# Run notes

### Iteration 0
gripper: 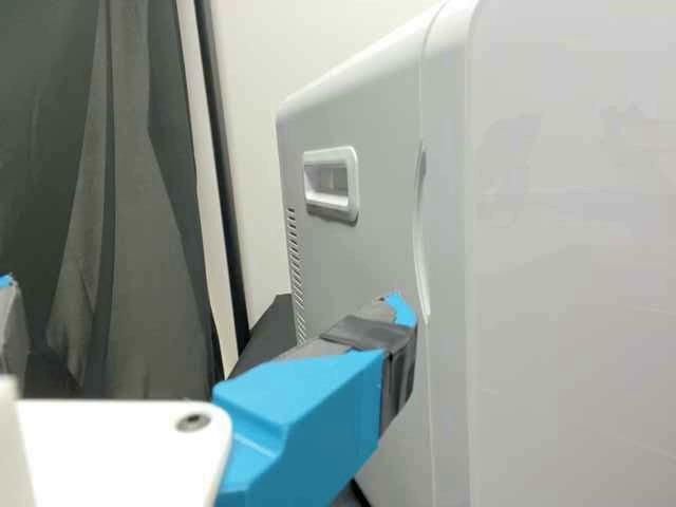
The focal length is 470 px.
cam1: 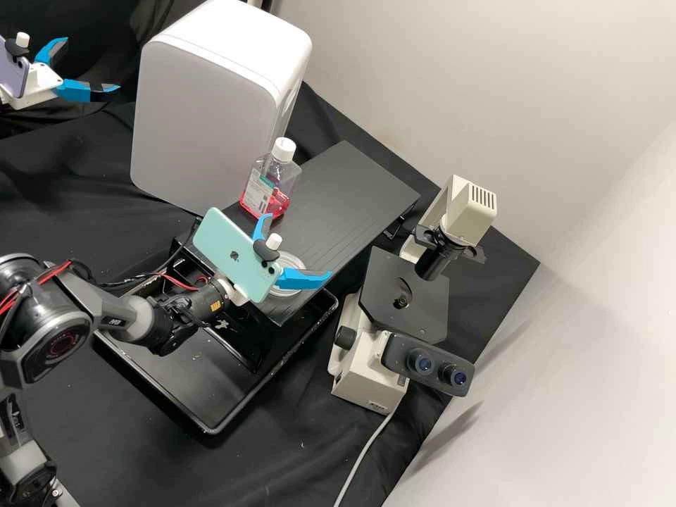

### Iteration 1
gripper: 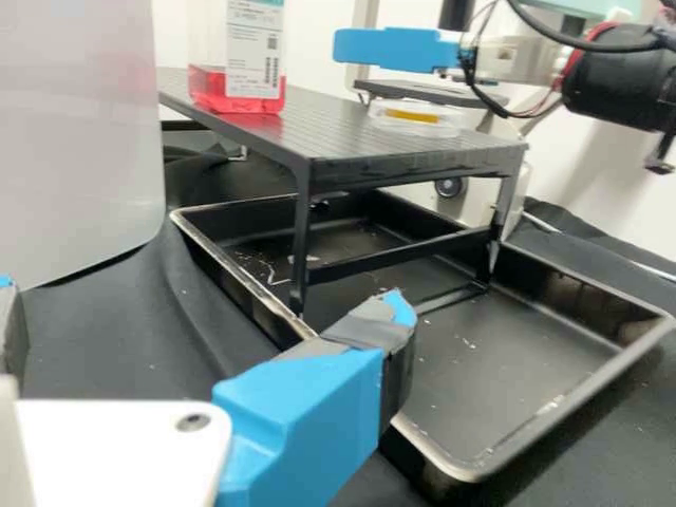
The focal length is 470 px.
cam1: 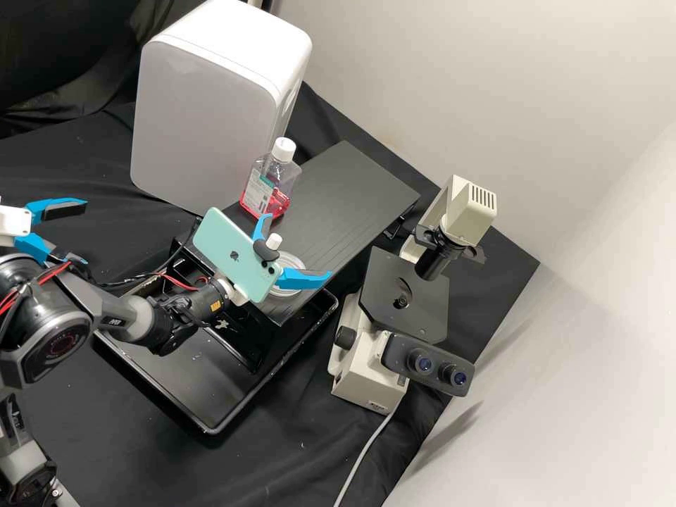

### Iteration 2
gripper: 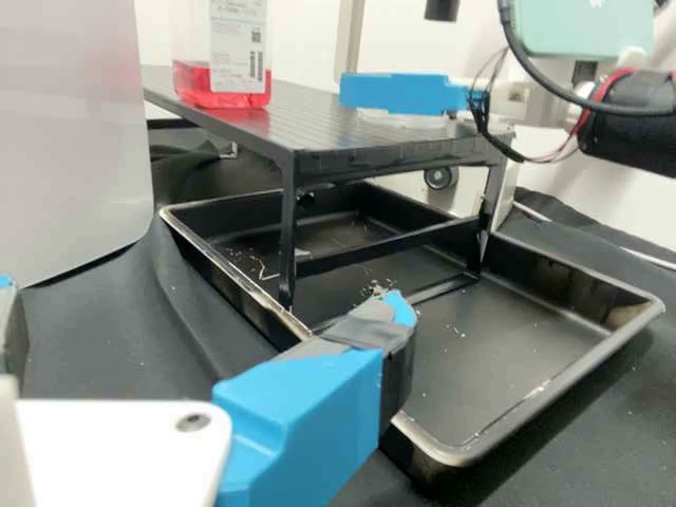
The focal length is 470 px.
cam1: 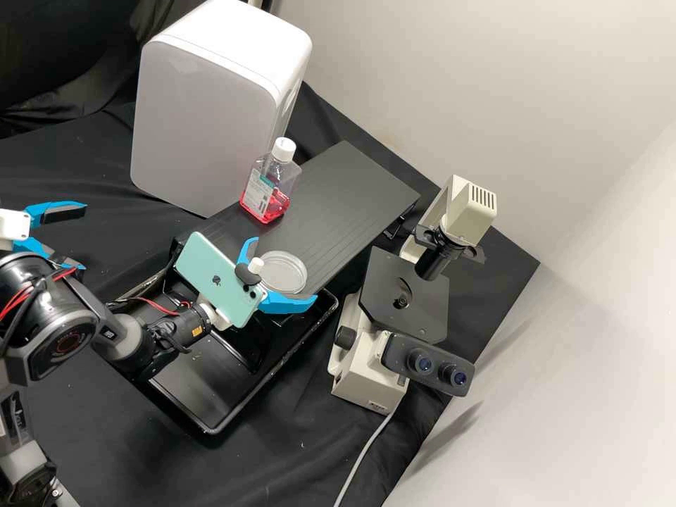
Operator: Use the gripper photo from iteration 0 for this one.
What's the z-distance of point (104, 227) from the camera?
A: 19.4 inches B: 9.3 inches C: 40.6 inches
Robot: C
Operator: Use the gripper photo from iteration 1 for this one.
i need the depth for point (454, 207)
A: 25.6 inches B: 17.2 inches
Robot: A
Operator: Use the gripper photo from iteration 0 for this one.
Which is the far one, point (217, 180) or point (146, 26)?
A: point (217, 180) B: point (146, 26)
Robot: A
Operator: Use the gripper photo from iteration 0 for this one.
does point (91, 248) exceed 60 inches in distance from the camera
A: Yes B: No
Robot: B
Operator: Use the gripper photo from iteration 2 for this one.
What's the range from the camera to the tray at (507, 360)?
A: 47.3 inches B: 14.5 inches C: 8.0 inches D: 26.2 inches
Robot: B
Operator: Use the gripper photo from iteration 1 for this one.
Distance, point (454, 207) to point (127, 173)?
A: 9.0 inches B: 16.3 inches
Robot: B
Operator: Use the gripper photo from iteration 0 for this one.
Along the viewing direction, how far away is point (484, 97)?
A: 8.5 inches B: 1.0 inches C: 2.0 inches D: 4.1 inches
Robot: A
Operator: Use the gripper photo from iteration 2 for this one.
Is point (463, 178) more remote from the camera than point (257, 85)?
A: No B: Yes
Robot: B
